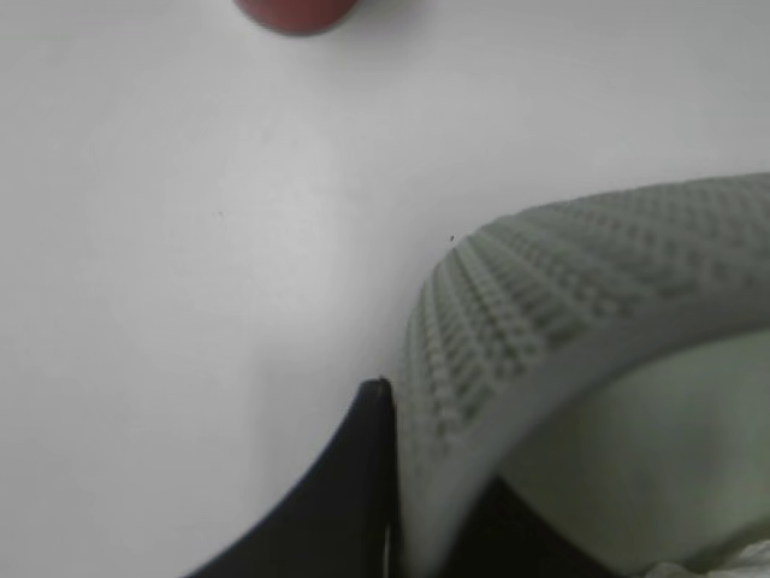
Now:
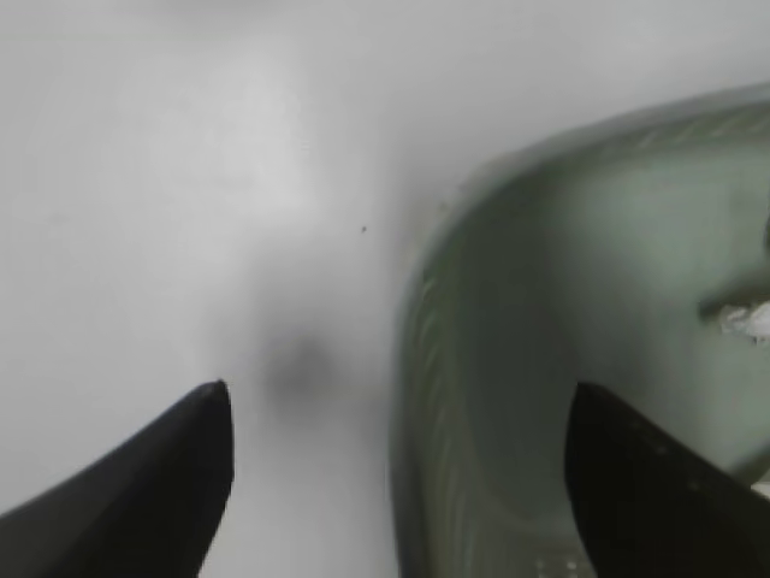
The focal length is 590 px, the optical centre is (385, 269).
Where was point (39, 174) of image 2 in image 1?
[199, 159]
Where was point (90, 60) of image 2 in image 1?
[253, 77]
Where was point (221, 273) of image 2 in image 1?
[327, 253]
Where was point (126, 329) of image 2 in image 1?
[245, 292]
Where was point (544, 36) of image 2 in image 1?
[603, 86]
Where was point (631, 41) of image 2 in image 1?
[673, 95]
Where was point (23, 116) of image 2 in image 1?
[195, 114]
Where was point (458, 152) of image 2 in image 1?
[529, 171]
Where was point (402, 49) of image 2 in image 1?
[490, 88]
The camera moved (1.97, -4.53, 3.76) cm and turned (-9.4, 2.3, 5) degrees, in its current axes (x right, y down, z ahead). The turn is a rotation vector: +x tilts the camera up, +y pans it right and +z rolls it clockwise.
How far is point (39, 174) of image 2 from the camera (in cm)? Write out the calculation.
Same point in image 1: (199, 159)
Lens distortion: small
With the camera's turn undone = (199, 159) rotated by (9.4, -2.3, -5) degrees = (150, 72)
Disparity in x = 150 - 39 = 111 px
Pixels from centre = 150 - 385 = -235 px
Depth = (focal length * move right - pixels from centre * move ahead) / disparity = (590 * 1.97 - (-235) * 3.76) / 111 = (1162.3 - (-883.6)) / 111 = 2045.9 / 111 = 18.4 cm
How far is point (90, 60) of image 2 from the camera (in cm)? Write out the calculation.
Same point in image 1: (253, 77)
Lens distortion: small
With the camera's turn undone = (253, 77) rotated by (9.4, -2.3, -5) degrees = (196, -25)
Disparity in x = 196 - 90 = 106 px
Pixels from centre = 196 - 385 = -189 px
Depth = (focal length * move right - pixels from centre * move ahead) / disparity = (590 * 1.97 - (-189) * 3.76) / 106 = (1162.3 - (-710.64)) / 106 = 1872.94 / 106 = 17.7 cm
